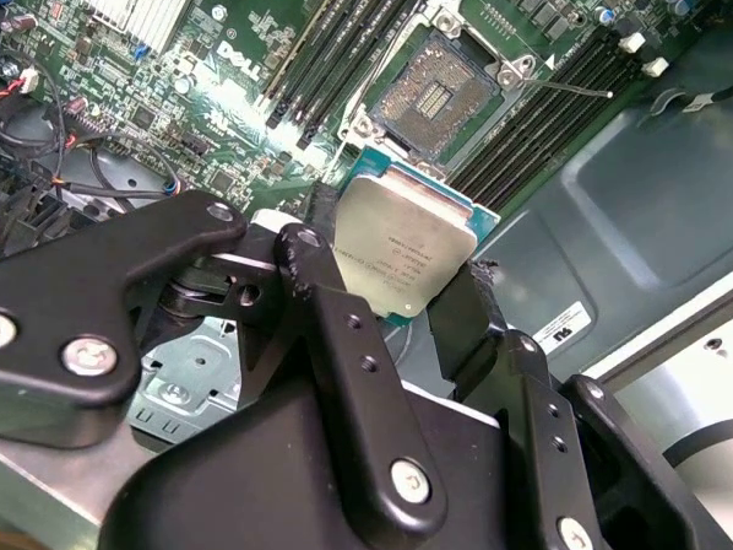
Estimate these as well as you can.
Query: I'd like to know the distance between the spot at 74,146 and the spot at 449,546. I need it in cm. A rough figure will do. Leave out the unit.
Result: 31
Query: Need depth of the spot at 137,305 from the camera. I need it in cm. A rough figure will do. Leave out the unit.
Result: 8
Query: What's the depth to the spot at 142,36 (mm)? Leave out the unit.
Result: 256
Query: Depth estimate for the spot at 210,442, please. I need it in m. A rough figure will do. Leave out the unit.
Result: 0.06
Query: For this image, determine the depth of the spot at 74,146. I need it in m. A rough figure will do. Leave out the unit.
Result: 0.29
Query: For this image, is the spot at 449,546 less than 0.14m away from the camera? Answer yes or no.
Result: Yes.
